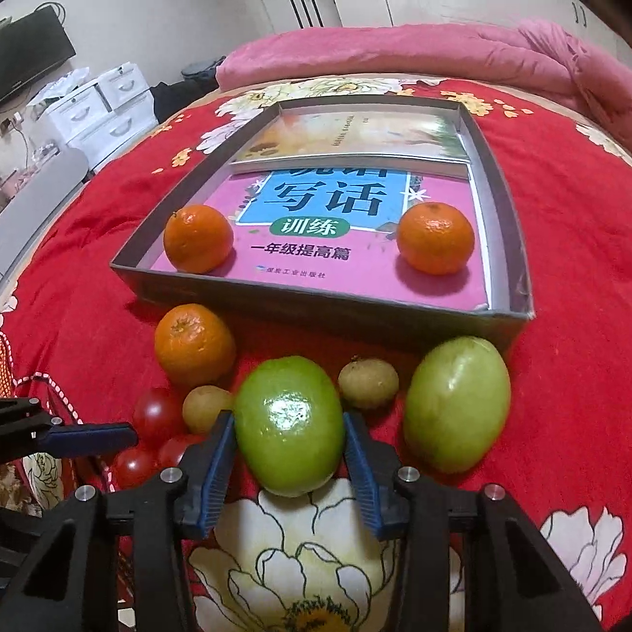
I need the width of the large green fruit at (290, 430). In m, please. Best guess: 0.038m.
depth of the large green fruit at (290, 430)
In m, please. 0.094m from the camera.
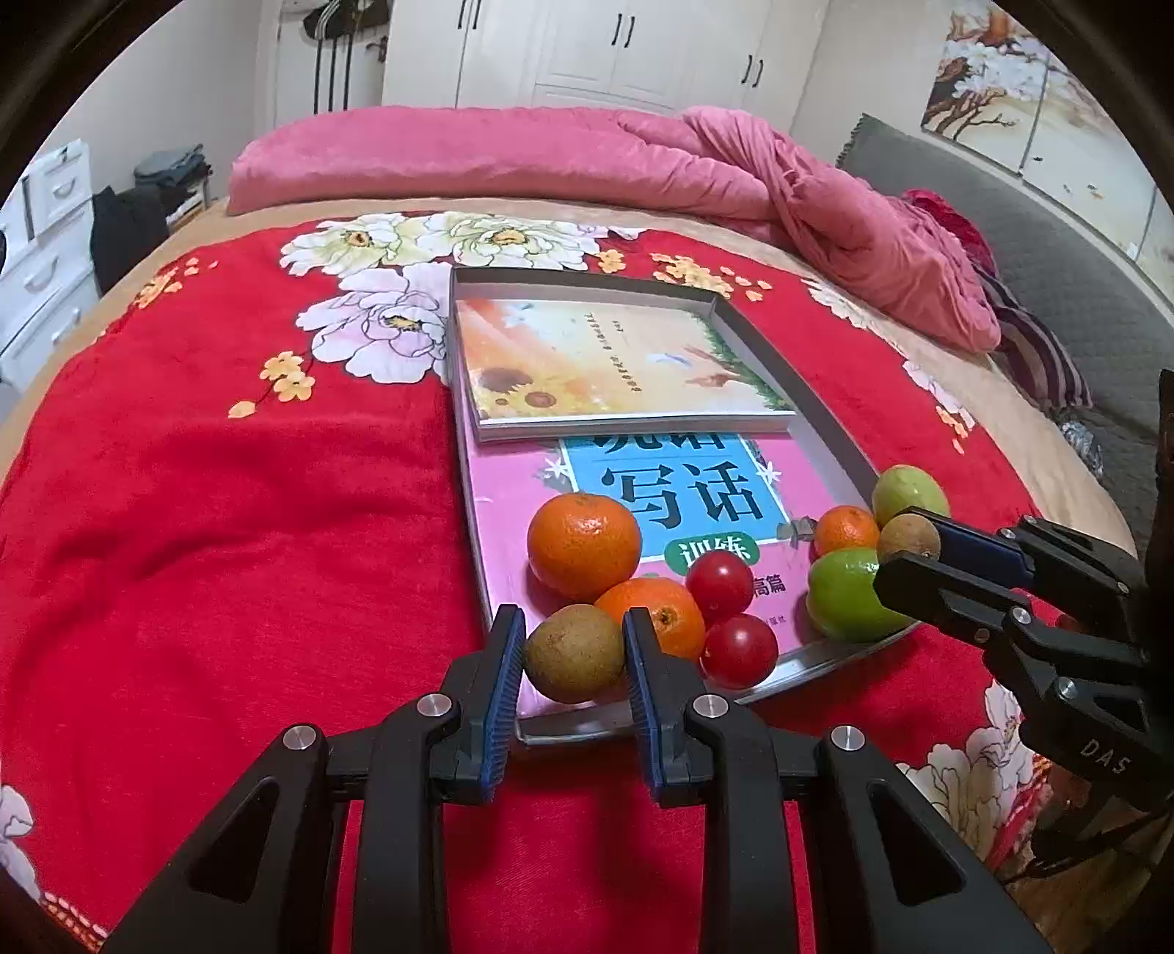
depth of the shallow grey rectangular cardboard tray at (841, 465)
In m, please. 0.248m from the camera.
